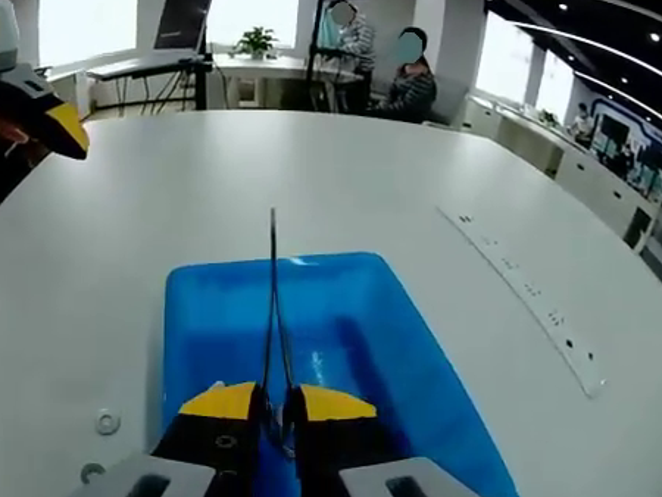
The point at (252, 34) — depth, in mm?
~2464 mm
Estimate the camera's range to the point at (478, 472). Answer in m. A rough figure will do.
~0.10 m
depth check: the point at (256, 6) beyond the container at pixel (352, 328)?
yep
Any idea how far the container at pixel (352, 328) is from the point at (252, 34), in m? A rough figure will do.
~3.22 m
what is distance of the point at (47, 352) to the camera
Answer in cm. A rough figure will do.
~13 cm
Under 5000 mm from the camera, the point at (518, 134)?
yep
